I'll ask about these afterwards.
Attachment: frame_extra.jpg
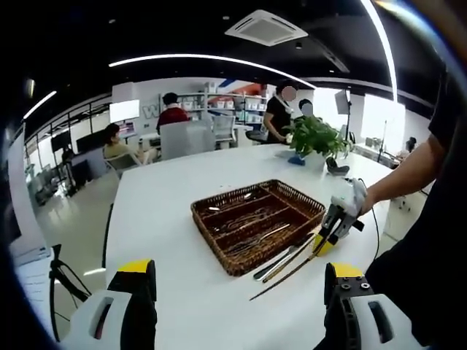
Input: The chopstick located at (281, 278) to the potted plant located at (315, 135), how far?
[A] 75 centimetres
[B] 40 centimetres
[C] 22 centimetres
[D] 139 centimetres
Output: A
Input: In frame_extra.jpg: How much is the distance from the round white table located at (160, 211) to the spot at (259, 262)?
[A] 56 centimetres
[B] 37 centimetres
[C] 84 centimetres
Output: B
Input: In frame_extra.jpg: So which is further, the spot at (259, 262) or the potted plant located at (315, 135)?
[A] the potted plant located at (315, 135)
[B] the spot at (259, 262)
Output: A
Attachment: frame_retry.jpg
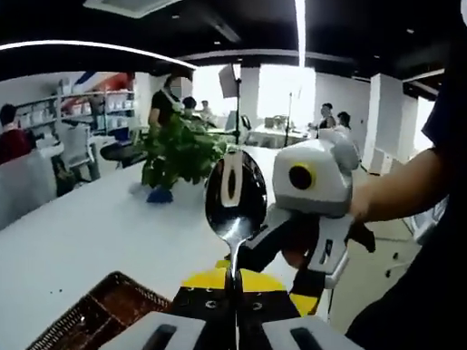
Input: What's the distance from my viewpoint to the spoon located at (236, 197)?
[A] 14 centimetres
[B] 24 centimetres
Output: A
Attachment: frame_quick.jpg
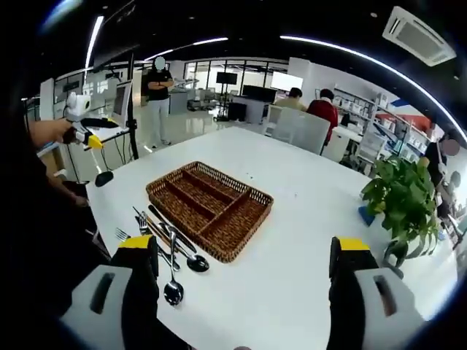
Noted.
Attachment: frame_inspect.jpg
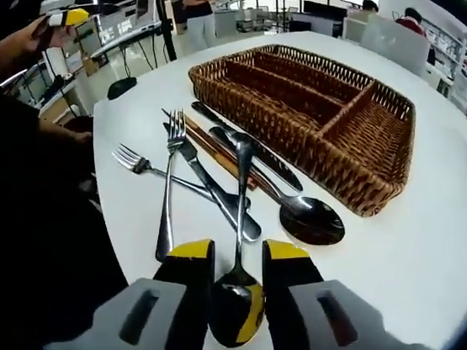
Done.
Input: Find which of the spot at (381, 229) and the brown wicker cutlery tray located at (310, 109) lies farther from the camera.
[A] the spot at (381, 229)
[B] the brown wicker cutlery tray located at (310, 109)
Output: B
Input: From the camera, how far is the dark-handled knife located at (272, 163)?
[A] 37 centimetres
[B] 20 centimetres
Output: B
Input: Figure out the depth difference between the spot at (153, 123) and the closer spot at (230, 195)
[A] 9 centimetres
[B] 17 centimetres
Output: A
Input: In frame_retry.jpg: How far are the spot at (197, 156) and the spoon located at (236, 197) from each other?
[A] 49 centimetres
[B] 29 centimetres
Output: A
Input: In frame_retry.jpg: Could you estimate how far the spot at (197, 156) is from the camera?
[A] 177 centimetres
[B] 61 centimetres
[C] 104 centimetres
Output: B
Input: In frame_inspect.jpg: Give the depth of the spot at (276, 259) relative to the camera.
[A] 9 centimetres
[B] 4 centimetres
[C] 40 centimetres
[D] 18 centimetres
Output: A
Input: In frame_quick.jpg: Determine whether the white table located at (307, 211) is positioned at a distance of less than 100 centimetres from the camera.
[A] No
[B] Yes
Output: B
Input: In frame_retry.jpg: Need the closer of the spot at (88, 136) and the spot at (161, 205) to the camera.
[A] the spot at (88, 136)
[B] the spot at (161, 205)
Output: B
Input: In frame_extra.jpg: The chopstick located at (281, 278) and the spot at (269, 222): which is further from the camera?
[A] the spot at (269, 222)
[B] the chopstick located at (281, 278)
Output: A
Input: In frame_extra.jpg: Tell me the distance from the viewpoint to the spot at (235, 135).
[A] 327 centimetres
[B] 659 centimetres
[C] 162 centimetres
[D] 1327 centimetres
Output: A
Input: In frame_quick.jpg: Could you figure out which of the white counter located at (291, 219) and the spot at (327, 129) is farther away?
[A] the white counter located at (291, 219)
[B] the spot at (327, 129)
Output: B
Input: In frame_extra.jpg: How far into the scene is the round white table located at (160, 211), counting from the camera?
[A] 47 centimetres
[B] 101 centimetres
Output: A
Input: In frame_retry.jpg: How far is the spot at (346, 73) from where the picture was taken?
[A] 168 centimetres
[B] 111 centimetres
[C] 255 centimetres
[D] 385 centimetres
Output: D
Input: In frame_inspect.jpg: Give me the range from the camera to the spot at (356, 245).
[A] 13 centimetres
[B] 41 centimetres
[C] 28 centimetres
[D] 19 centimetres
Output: A
